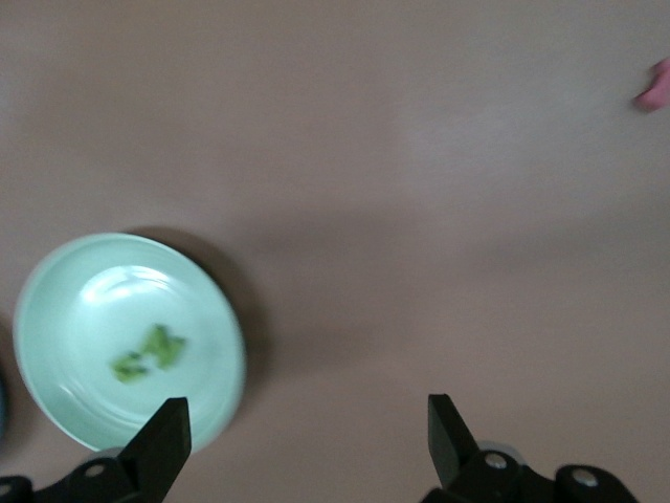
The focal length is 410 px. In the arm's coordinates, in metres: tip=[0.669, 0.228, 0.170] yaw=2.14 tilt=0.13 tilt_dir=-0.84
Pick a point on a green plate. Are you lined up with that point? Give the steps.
Green plate: at (94, 298)
Spot straight below the gripper: (350, 296)
Gap right in the picture ≈ -0.225 m
Gap up in the picture ≈ -0.005 m
Picture right, in the arm's axes = (cos(yaw), sin(yaw)) = (cos(2.14), sin(2.14)) = (-0.539, 0.842)
Picture up, in the arm's axes = (-sin(yaw), cos(yaw)) = (-0.842, -0.539)
Move = gap right × picture right + gap up × picture up = -0.225 × (-0.539, 0.842) + (-0.005) × (-0.842, -0.539) = (0.125, -0.187) m
Goal = tip + move = (0.669, 0.228) + (0.125, -0.187) = (0.794, 0.041) m
Distance to move = √(0.125² + (-0.187)²) = 0.225 m
Lined up (within 0.02 m)? 0.225 ≥ 0.02, so no
